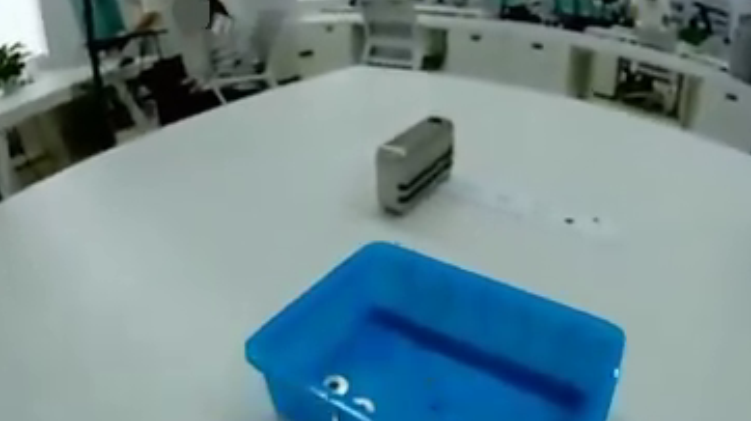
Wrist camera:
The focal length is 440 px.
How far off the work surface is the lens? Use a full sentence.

The lens's height over the work surface is 8.1in.

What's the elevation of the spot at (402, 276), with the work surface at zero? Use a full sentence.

The spot at (402, 276) is 1.5in above the work surface.

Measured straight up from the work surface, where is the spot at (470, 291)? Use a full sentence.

Measured up from the work surface, the spot at (470, 291) is at 1.7in.

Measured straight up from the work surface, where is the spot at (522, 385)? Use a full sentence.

The spot at (522, 385) is 0.0in above the work surface.

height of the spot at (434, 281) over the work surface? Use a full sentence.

Relative to the work surface, the height of the spot at (434, 281) is 1.6in.

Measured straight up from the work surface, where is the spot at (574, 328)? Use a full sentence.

Measured up from the work surface, the spot at (574, 328) is at 1.8in.

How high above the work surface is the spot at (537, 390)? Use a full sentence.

Relative to the work surface, the height of the spot at (537, 390) is 0.0in.

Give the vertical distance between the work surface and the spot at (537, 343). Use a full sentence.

The spot at (537, 343) is 1.0in above the work surface.

